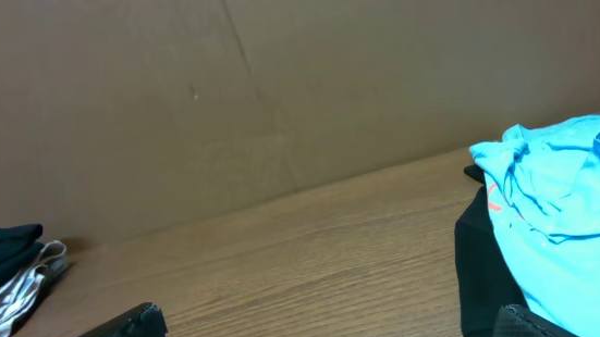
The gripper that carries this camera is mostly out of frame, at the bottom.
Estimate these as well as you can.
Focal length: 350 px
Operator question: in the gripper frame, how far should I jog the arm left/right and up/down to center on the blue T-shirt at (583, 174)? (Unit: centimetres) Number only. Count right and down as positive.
(27.5, 6.7)
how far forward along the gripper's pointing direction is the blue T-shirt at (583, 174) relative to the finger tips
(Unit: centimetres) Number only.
28.6
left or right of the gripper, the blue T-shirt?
right
